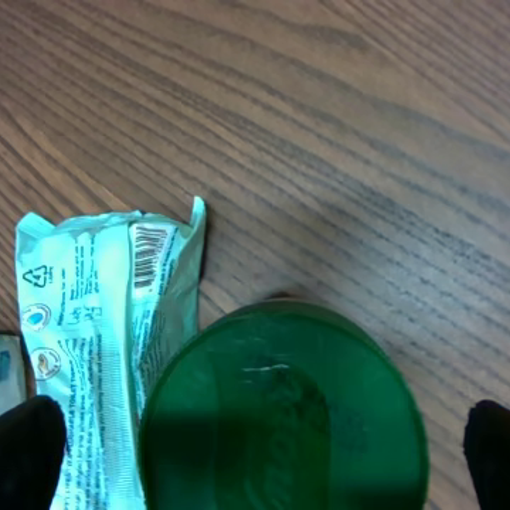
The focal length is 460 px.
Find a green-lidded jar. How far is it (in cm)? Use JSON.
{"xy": [282, 427], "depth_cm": 10.1}
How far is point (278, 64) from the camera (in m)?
0.194
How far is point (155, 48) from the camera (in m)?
0.201
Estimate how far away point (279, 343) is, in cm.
10.2
